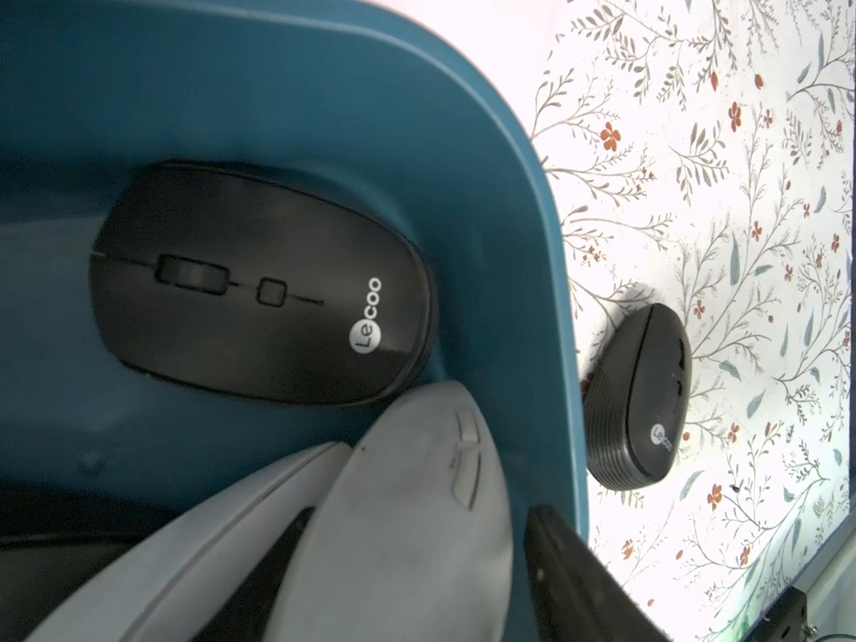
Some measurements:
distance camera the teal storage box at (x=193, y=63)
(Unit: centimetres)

6.4

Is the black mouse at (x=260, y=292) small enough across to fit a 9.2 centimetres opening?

yes

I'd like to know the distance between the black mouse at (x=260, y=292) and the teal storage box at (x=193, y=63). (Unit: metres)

0.045

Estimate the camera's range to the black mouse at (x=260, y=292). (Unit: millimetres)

91

